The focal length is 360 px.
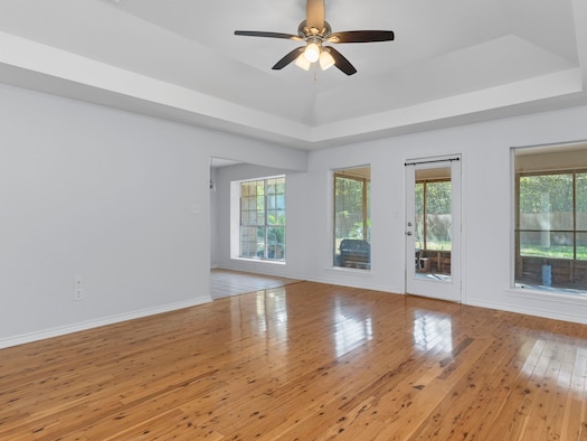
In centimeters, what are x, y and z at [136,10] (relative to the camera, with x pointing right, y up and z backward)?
(-129, 174, -307)

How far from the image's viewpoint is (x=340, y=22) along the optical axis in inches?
121

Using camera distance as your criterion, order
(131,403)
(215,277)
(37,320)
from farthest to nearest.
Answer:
(215,277) → (37,320) → (131,403)

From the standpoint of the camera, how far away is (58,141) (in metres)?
3.80

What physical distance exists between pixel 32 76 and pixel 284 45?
228cm

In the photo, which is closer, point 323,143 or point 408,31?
point 408,31

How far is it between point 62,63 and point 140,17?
33.6 inches

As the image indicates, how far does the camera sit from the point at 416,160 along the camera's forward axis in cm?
519

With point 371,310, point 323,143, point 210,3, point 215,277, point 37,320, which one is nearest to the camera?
point 210,3

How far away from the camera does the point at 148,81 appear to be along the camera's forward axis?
3952 millimetres

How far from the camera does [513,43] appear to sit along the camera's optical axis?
330 cm

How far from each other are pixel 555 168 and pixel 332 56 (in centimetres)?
314

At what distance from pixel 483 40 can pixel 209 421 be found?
385 centimetres

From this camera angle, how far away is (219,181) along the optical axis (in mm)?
8848

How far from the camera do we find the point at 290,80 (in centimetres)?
447

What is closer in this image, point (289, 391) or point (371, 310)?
point (289, 391)

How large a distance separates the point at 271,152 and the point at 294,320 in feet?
9.95

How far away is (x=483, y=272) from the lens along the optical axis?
4.51 meters

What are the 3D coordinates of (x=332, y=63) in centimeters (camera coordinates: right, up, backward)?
(34, 134, -304)

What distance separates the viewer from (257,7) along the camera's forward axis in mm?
2937

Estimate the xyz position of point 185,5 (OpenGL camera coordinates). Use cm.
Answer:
(-87, 174, -297)

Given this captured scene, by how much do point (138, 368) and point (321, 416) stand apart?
5.14 feet

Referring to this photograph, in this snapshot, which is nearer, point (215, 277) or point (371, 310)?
point (371, 310)
